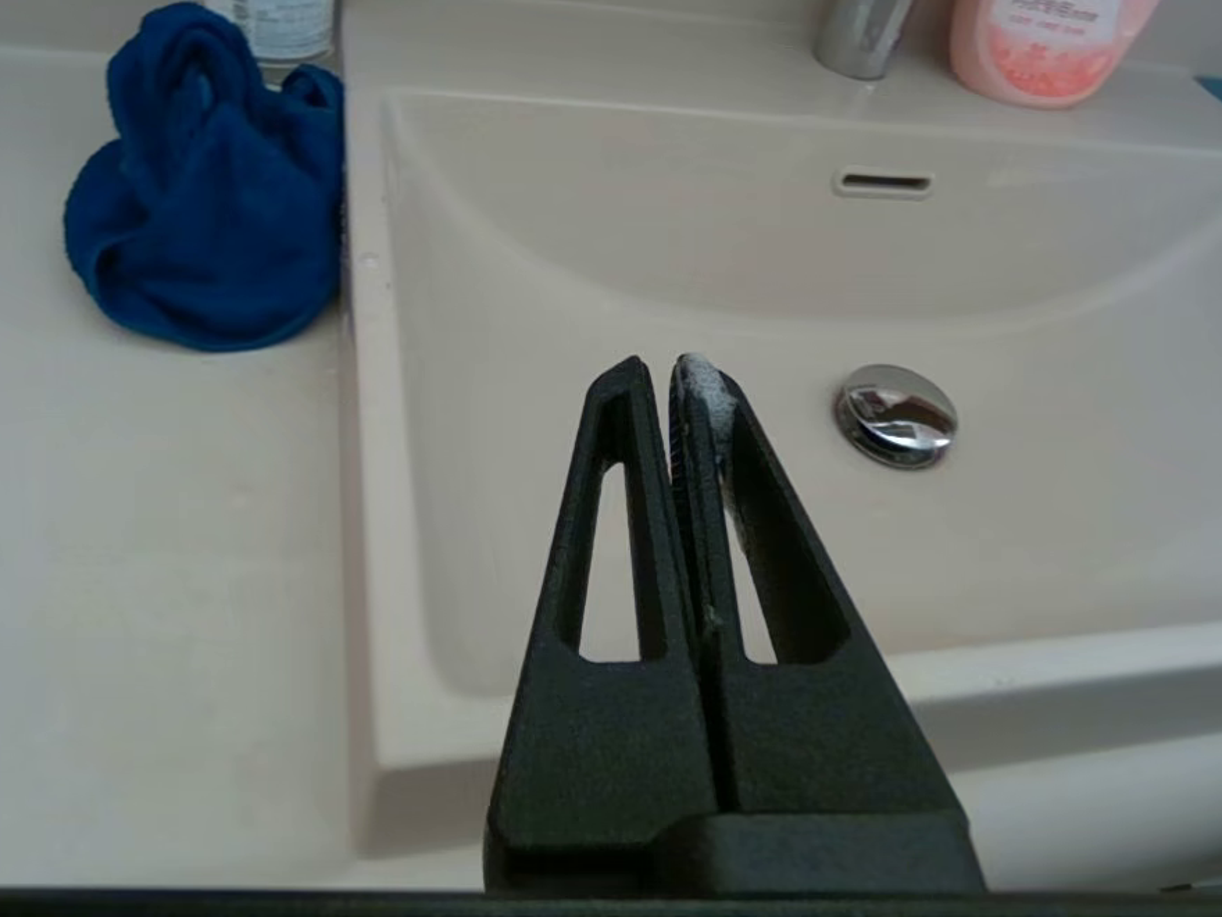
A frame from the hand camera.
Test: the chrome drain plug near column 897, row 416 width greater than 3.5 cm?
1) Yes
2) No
1) Yes

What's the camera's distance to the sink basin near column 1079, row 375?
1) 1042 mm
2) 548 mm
2) 548 mm

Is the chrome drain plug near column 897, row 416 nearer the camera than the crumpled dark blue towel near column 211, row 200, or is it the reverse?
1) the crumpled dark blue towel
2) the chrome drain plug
1) the crumpled dark blue towel

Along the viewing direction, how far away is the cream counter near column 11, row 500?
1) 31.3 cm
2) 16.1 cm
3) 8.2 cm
1) 31.3 cm

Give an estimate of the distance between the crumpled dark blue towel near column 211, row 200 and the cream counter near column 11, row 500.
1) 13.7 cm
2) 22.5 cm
1) 13.7 cm

